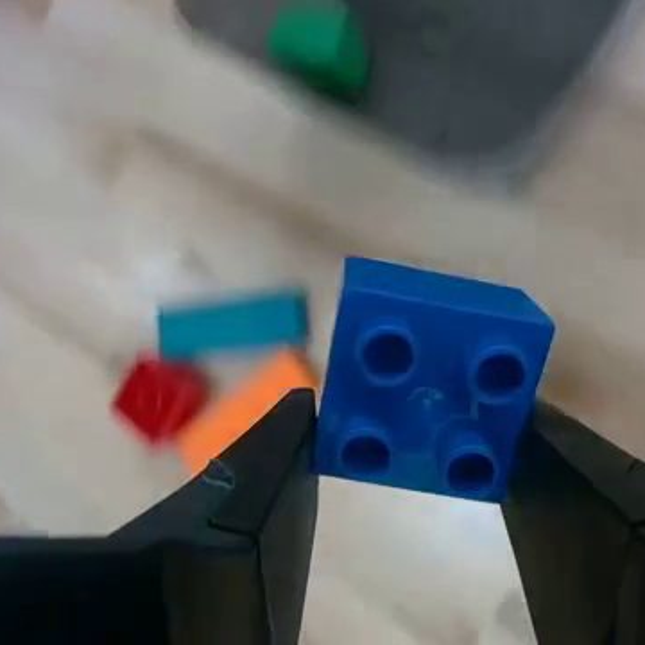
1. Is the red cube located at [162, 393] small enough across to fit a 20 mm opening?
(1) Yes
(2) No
(2) No
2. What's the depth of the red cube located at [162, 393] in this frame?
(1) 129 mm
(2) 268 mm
(2) 268 mm
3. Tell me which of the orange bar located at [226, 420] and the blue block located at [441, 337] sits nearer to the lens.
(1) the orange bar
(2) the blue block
(2) the blue block
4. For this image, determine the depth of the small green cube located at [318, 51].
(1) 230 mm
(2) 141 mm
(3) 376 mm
(1) 230 mm
